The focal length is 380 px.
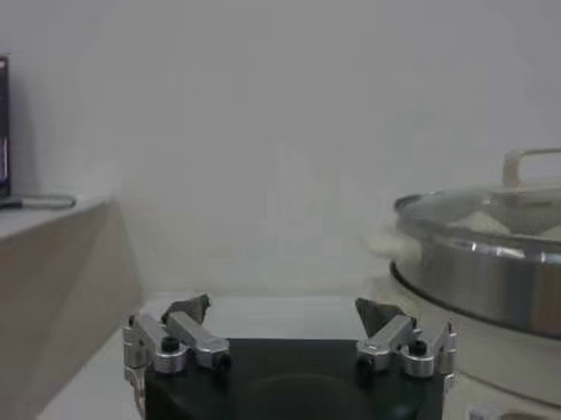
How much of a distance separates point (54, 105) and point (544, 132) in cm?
88.1

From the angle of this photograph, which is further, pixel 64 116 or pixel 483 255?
pixel 64 116

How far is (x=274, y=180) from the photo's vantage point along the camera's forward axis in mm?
700

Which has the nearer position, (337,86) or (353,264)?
(337,86)

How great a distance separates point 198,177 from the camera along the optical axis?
0.70m

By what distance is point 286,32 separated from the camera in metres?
0.66

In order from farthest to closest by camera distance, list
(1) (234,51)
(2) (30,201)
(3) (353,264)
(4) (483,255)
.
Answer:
(3) (353,264)
(1) (234,51)
(2) (30,201)
(4) (483,255)

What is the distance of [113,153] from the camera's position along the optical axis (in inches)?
27.63

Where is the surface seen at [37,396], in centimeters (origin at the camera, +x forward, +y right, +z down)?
(81.4, -54.4, 41.7)

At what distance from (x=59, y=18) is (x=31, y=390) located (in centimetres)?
77.9

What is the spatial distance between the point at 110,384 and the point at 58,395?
0.201 ft

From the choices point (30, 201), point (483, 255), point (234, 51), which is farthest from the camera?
point (234, 51)

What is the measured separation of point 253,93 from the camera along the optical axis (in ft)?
2.22

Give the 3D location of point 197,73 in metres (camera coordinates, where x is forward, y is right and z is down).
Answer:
(0.674, -0.151, -0.246)

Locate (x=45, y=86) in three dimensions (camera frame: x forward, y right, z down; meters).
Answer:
(0.687, -0.442, -0.232)

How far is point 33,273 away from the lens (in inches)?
29.47

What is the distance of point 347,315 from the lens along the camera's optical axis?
0.63m

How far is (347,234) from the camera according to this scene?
710 millimetres

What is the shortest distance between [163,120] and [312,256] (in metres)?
0.38

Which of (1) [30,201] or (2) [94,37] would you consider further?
(2) [94,37]

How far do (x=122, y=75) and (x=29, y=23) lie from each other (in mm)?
198

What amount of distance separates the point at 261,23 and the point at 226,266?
449mm

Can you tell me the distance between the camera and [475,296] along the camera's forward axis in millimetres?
314
